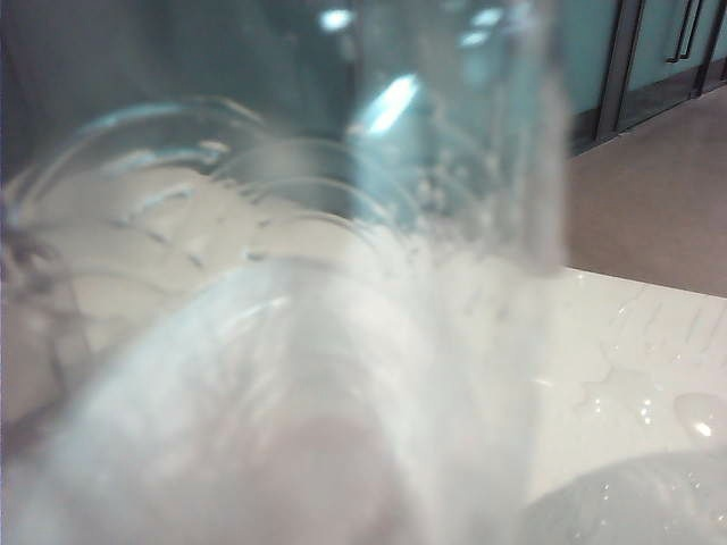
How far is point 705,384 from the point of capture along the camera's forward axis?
25.5 centimetres

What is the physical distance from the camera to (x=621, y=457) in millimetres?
218

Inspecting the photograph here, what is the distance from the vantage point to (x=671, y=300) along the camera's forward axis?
316 mm

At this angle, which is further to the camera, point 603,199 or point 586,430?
point 603,199

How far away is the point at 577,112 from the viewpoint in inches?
126.81

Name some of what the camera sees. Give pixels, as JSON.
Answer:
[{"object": "bottle", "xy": [341, 341]}]

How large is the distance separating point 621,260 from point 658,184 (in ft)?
3.127

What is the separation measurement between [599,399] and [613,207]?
246.5cm

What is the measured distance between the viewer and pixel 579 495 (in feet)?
0.664

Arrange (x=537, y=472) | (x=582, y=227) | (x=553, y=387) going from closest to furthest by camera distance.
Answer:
(x=537, y=472), (x=553, y=387), (x=582, y=227)

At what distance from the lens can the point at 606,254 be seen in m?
2.052

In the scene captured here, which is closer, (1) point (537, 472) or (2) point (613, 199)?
(1) point (537, 472)

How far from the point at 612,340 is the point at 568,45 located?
305.9 cm

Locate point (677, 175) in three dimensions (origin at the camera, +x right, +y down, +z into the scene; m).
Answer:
(1.660, -0.516, 2.803)

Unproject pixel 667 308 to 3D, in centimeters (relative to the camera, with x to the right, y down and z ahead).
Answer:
(17.7, 2.2, 31.0)

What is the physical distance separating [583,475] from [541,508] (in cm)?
2.6

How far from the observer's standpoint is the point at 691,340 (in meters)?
0.284

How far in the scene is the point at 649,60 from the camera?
3.645m
